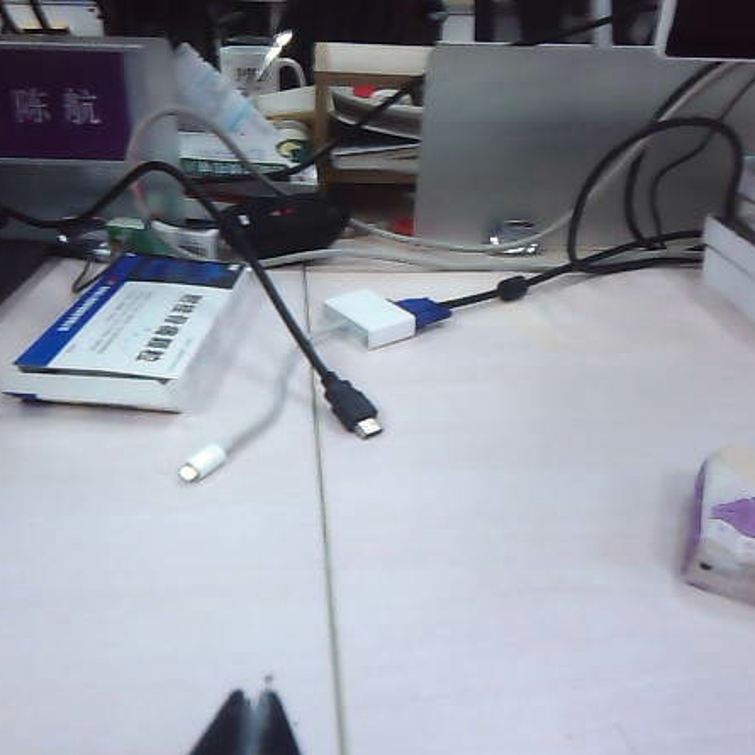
Operator: If image x increased to the left instead, would the x of the white adapter minus the x of the long flat white-and-blue packet at [129, 331] be negative or positive?
Robot: negative
Operator: Suppose the robot picks up the white plug, then the white adapter. Which way does its hand move between the picks, left or right?
Robot: right
Operator: Viewed upside down, would the white adapter look lower in the photo than the white plug?
Robot: yes
Operator: To push the white plug away from the gripper, which side of it should your hand go on, right or left, as seen from the camera?
Robot: right
